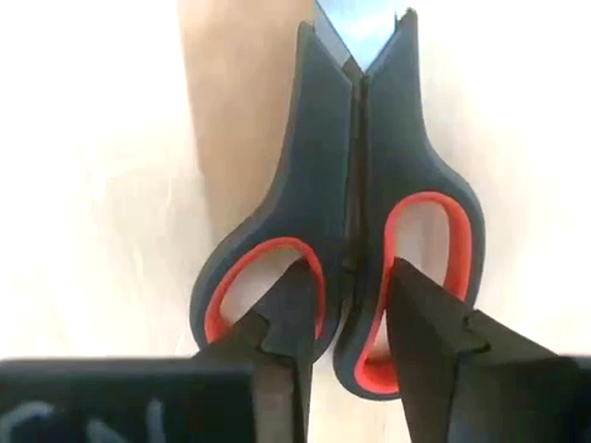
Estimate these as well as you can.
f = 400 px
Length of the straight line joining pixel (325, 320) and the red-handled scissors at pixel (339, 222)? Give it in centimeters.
2.6 centimeters
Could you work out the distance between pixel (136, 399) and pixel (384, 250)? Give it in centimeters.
6.9 centimeters
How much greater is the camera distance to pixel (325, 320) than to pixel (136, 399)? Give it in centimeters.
6.3 centimeters
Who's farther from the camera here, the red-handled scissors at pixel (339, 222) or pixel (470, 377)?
the red-handled scissors at pixel (339, 222)
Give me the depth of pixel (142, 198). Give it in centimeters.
10.0 centimeters
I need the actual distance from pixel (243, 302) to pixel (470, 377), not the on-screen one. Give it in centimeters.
7.2 centimeters
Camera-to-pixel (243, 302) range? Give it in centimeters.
11.1 centimeters
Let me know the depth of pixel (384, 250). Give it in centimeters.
9.5 centimeters
